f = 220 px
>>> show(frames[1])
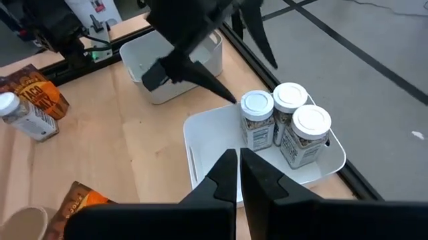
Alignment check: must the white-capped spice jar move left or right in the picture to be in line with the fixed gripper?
left
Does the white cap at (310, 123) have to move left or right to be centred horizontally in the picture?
left
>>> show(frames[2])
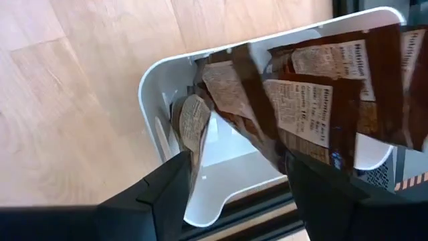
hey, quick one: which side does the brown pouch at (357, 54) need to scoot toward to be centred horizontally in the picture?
left
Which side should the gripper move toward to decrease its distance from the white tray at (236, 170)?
right
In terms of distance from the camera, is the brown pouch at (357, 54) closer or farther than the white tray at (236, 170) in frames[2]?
closer
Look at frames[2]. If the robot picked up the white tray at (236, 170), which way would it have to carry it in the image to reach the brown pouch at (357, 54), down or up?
up
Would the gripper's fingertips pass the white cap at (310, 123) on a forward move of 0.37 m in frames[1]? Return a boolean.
true
